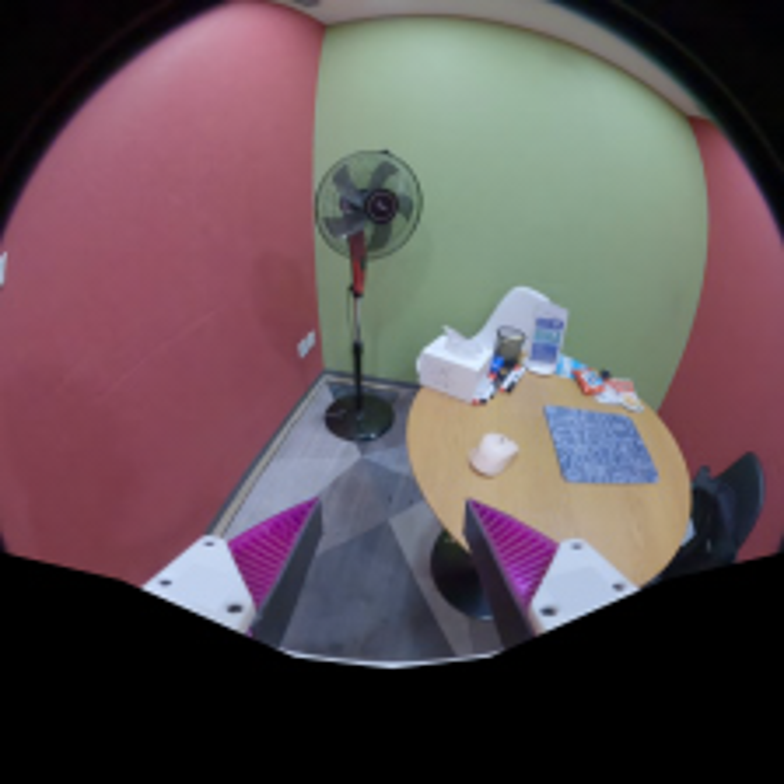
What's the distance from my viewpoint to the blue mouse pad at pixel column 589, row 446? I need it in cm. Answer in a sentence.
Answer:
The camera is 58.4cm from the blue mouse pad at pixel column 589, row 446.
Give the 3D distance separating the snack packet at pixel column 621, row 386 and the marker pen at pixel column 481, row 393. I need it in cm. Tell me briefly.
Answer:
About 52.3cm.
